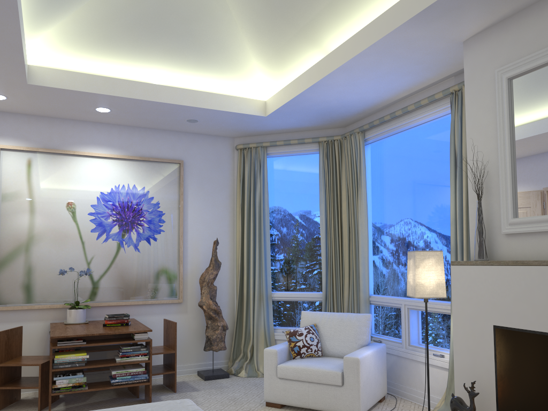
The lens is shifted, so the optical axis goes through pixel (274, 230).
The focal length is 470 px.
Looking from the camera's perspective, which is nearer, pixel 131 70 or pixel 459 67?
pixel 459 67

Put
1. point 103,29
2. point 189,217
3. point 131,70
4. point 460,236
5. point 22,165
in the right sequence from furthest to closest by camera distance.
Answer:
point 189,217, point 22,165, point 131,70, point 103,29, point 460,236

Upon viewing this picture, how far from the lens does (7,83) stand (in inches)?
142

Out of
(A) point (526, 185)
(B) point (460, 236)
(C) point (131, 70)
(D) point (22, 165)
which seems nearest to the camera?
(A) point (526, 185)

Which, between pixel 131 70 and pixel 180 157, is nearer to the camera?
pixel 131 70

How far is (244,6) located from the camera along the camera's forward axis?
3636mm

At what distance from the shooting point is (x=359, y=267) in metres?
4.43

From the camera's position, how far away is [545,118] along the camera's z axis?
96.3 inches

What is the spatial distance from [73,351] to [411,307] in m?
2.71

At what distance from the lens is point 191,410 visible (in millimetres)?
2013

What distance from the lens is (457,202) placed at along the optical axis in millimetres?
3352

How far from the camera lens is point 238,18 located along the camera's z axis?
3.80 meters

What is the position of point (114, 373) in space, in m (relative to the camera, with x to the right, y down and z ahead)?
(-1.24, 1.10, 3.68)

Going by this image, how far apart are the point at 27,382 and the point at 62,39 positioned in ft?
8.90

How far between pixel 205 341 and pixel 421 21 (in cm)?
337

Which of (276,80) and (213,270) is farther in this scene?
(213,270)

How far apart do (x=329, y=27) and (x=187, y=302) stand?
293cm

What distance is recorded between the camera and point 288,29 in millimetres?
3626

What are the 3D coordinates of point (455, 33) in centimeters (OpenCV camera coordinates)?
(109, -119, 286)

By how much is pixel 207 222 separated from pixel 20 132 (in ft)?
6.33

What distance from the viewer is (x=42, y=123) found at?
4385 millimetres

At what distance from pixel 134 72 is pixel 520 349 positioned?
353cm

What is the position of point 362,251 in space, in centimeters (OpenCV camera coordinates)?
(83, 19, 443)
